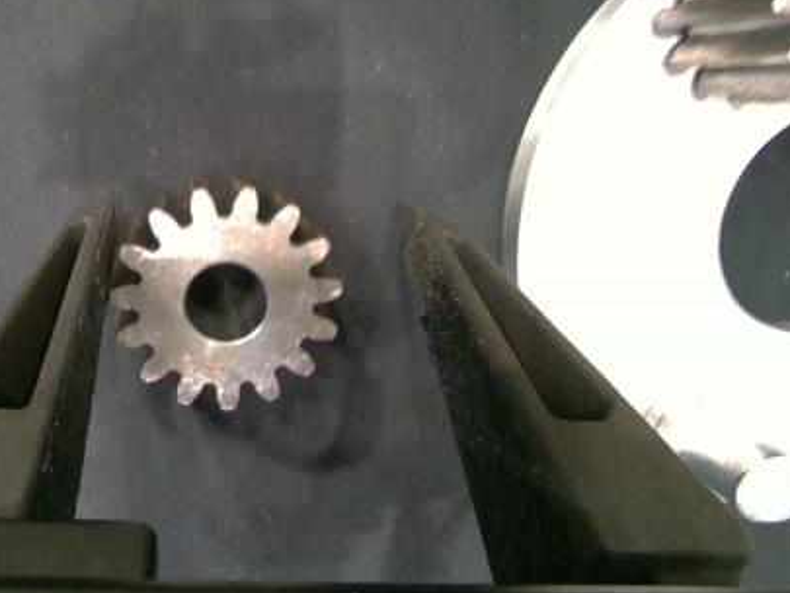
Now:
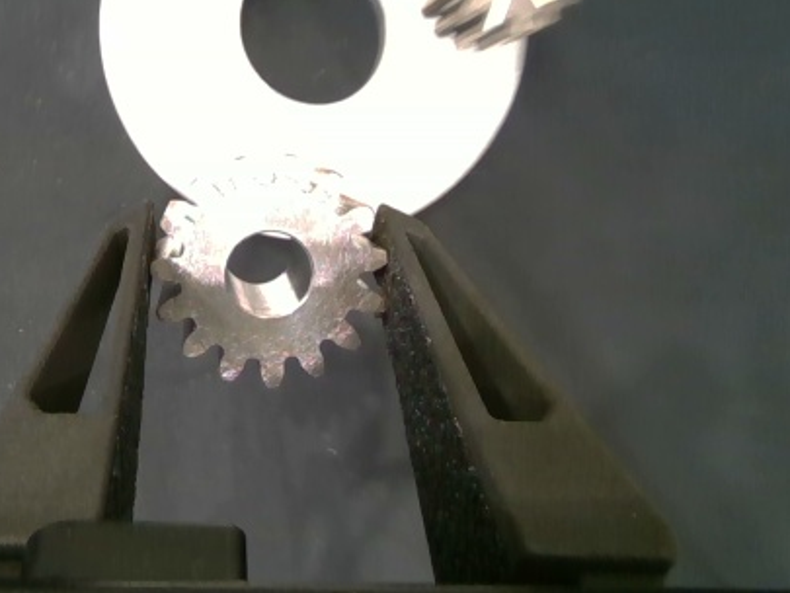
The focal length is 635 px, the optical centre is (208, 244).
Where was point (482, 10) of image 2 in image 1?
out of view
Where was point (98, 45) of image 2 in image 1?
[507, 166]
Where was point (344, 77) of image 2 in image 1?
out of view
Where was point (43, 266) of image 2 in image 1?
[332, 448]
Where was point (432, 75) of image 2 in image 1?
out of view
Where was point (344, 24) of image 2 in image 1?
out of view
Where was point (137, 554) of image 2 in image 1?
on the gripper
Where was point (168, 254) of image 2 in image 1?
moved
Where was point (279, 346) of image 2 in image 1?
moved
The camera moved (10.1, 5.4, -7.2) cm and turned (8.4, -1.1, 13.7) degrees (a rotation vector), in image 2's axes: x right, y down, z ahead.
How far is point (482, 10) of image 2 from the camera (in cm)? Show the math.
Match in image 1: out of view, so can't triangulate
Estimated depth ≈ 18.0 cm
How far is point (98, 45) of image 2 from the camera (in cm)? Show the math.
Match in image 1: (507, 166)
Lens distortion: small
Corrected for the turn = (507, 166) rotated by (-8.4, 1.1, -13.7) degrees = (501, 189)
Parallax in x = 501 − 98 = 403 px
Pixels from centre = 501 − 208 = 293 px
Depth = (focal length × move right − pixels from centre × move ahead) / parallax = (635 × 10.1 − 293 × (-7.2)) / 403 = (6413.5 − (-2109.6)) / 403 = 8523.1 / 403 = 21.1 cm
